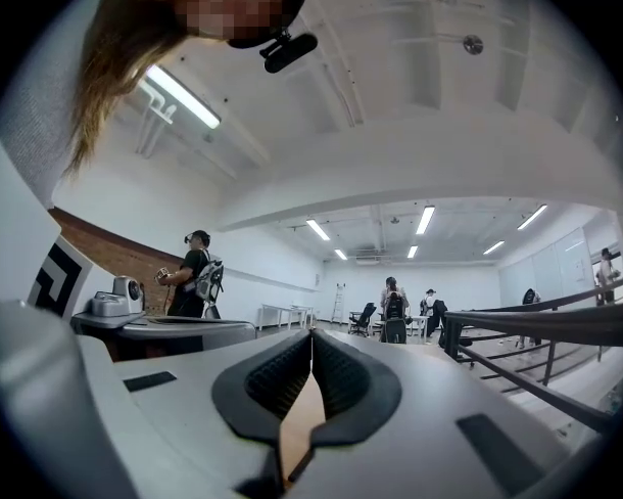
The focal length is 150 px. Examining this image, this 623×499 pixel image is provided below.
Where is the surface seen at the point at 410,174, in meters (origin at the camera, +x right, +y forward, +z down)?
(1.132, 1.505, -0.869)

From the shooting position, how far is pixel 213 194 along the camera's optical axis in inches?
125.69

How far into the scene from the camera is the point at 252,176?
9.586 feet

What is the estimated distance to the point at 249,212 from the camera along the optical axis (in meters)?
2.551

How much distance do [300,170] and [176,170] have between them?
266.8 cm

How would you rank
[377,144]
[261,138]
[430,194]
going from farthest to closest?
[261,138] → [377,144] → [430,194]

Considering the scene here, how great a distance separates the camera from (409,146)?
1597 mm

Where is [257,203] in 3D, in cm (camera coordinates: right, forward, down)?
(-91.9, 251.8, -78.3)

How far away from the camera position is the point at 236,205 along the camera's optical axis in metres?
2.859

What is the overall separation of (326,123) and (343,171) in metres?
1.003

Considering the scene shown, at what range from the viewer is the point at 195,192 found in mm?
2821

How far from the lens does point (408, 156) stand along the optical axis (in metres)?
1.569

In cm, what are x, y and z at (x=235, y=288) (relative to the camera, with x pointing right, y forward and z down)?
(-186.8, 349.6, 96.2)

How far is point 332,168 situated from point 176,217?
120.31 inches

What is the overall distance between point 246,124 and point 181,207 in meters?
2.054

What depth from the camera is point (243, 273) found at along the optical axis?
3750 millimetres

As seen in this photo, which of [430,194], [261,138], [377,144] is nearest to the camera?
[430,194]

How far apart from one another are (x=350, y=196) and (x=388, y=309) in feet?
5.811

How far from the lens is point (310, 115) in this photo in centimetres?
197.5

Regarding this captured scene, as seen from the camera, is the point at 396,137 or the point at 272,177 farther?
the point at 272,177

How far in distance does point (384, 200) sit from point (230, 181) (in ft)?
10.614

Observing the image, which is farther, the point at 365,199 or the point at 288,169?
the point at 288,169
